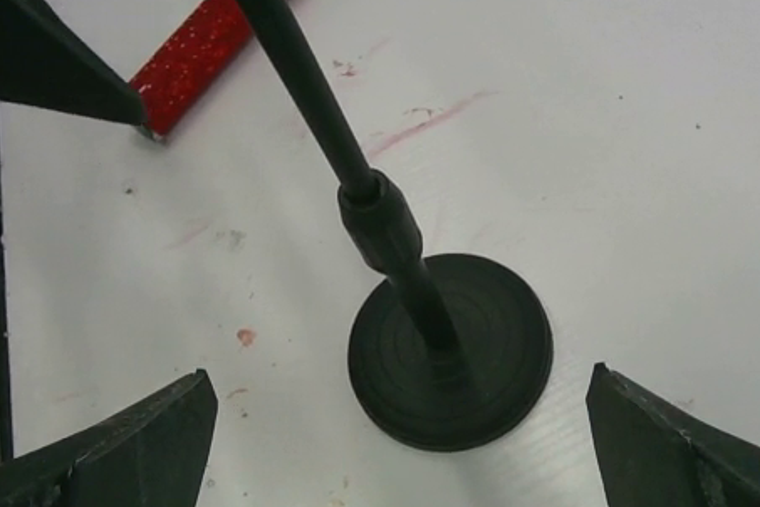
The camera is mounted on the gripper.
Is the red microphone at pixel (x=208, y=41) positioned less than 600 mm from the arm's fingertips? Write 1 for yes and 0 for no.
1
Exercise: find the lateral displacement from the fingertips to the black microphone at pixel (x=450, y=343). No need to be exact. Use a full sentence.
Taken left-right from the claw, the black microphone at pixel (x=450, y=343) is located 19 mm to the right.
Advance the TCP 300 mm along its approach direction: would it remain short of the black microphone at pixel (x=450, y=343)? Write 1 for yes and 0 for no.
0
